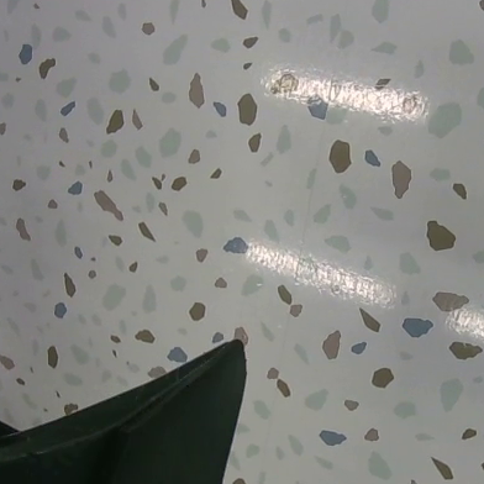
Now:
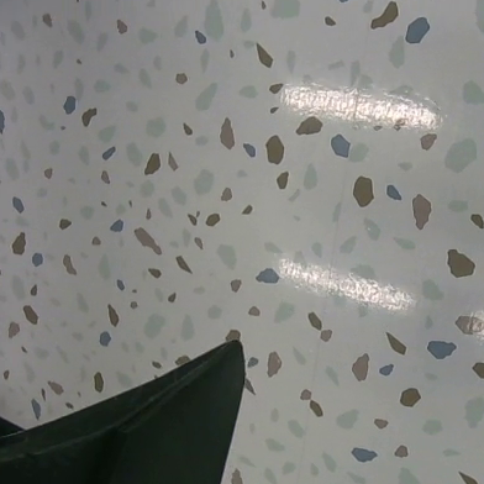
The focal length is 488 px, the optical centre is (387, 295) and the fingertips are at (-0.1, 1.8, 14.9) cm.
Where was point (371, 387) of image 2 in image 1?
[342, 366]
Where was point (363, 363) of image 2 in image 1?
[334, 341]
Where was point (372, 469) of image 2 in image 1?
[340, 453]
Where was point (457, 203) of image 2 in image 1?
[439, 171]
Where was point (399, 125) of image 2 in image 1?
[381, 85]
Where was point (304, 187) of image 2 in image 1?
[277, 150]
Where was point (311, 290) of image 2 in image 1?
[282, 262]
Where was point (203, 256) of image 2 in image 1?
[167, 222]
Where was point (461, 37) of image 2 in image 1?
out of view
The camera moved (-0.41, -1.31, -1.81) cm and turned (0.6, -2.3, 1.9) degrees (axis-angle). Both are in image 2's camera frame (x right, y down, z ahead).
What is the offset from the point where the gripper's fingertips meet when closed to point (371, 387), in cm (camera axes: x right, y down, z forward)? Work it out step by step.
Same point in image 1: (342, 366)
Lens distortion: small
With the camera's turn undone = (342, 366) rotated by (-0.6, 2.3, -1.9) degrees = (364, 372)
Parallax in y = 372 - 387 = -15 px
Pixels from centre = 372 - 295 = 77 px
Depth = (focal length · move down - pixels from centre · move ahead) / parallax = (488 · (-1.31) - 77 · (-1.81)) / (-15) = (-639.28 - (-139.37)) / (-15) = -499.91 / (-15) = 33.3 cm
Right of the camera = (x - centre x) · depth / focal length = (371 - 387) · 33.3 / 488 = -1.1 cm
Down from the camera = (y - centre y) · depth / focal length = (387 - 295) · 33.3 / 488 = 6.3 cm
From the fingertips = (right, down, depth) - fingertips = (-1.1, 6.3, 33.3) - (-0.1, 1.8, 14.9) = (-1.0, 4.5, 18.4) cm
Would the fingertips close on that exact spot? no
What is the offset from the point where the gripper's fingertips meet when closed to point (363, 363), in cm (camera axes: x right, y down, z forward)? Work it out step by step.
Same point in image 1: (334, 341)
Lens distortion: small
With the camera's turn undone = (334, 341) rotated by (-0.6, 2.3, -1.9) degrees = (355, 347)
Parallax in y = 347 - 363 = -16 px
Pixels from centre = 347 - 295 = 52 px
Depth = (focal length · move down - pixels from centre · move ahead) / parallax = (488 · (-1.31) - 52 · (-1.81)) / (-16) = (-639.28 - (-94.12)) / (-16) = -545.16 / (-16) = 34.1 cm
Right of the camera = (x - centre x) · depth / focal length = (363 - 387) · 34.1 / 488 = -1.7 cm
Down from the camera = (y - centre y) · depth / focal length = (363 - 295) · 34.1 / 488 = 4.8 cm
From the fingertips = (right, down, depth) - fingertips = (-1.7, 4.8, 34.1) - (-0.1, 1.8, 14.9) = (-1.6, 3.0, 19.2) cm
Would the fingertips close on that exact spot? no
